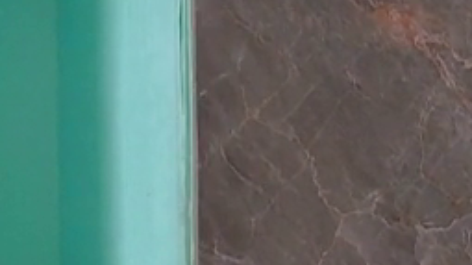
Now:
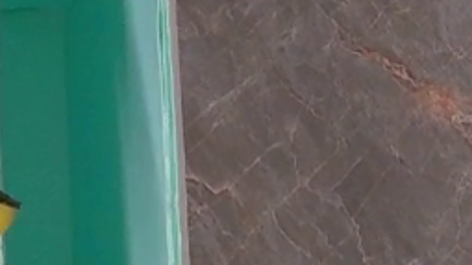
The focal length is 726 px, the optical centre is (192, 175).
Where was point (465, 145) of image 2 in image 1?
[429, 67]
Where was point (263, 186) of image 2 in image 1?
[210, 120]
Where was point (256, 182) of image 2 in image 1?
[202, 116]
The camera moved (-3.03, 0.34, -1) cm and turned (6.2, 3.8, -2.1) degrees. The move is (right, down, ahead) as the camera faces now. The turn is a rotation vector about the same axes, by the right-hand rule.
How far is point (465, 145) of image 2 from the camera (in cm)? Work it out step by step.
Match in image 1: (429, 67)
Lens distortion: small
Corrected for the turn = (429, 67) rotated by (-6.2, -3.8, 2.1) degrees = (377, 155)
Shift in x = 377 - 465 = -88 px
Pixels from centre = 377 - 192 = 185 px
Depth = (focal length × move right - pixels from centre × move ahead) / shift = (726 × (-3.03) - 185 × (-1)) / (-88) = (-2199.78 - (-185)) / (-88) = -2014.78 / (-88) = 22.9 cm
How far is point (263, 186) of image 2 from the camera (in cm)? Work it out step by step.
Match in image 1: (210, 120)
Lens distortion: small
Corrected for the turn = (210, 120) rotated by (-6.2, -3.8, 2.1) degrees = (162, 198)
Shift in x = 162 - 263 = -101 px
Pixels from centre = 162 - 192 = -30 px
Depth = (focal length × move right - pixels from centre × move ahead) / shift = (726 × (-3.03) - (-30) × (-1)) / (-101) = (-2199.78 - 30) / (-101) = -2229.78 / (-101) = 22.1 cm
